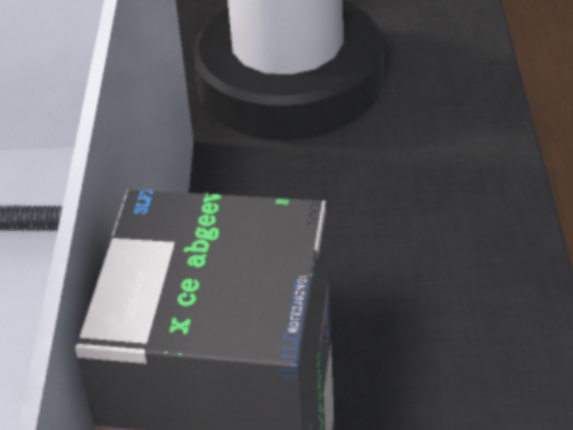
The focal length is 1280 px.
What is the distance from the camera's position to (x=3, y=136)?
786 millimetres

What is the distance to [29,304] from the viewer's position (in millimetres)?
697

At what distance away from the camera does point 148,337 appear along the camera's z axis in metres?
0.41

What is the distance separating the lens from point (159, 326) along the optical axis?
41.1 cm

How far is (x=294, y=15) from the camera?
2.474 ft

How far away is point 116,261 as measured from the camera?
43.3 centimetres

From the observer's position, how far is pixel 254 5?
75.3cm
